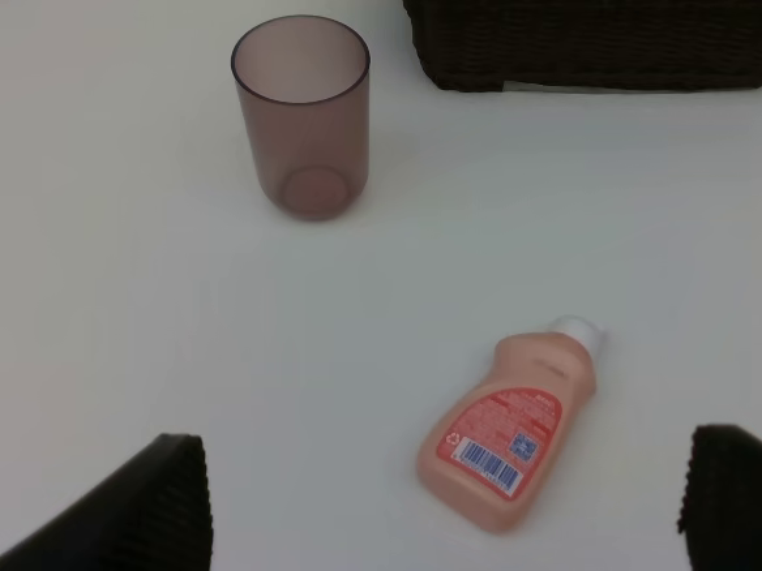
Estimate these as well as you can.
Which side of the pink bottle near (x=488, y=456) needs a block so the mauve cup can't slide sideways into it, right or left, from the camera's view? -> Left
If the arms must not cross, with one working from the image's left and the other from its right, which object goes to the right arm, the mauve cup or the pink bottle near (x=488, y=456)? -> The pink bottle
